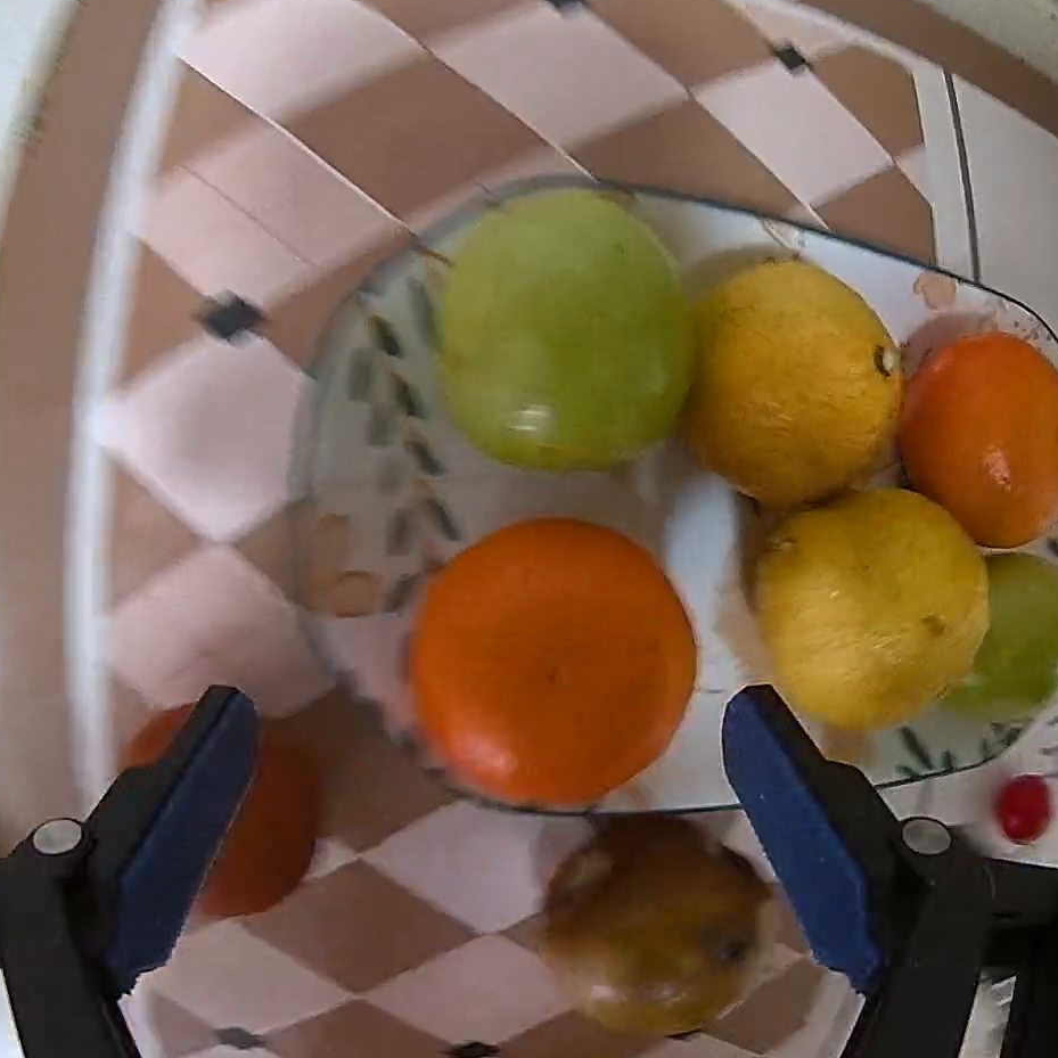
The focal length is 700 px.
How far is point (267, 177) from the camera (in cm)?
17.4
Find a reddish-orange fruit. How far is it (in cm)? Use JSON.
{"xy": [255, 822], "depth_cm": 13.7}
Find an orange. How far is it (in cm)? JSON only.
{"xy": [554, 659], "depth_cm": 13.3}
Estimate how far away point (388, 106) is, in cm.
17.8
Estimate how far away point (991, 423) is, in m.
0.15
